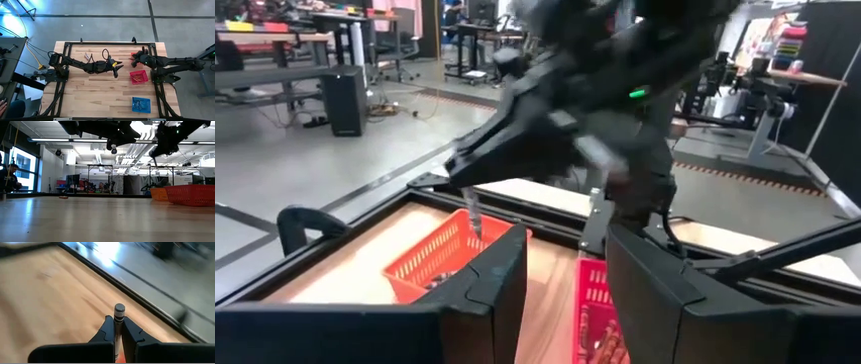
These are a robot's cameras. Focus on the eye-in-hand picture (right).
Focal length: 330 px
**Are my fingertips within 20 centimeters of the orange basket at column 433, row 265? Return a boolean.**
false

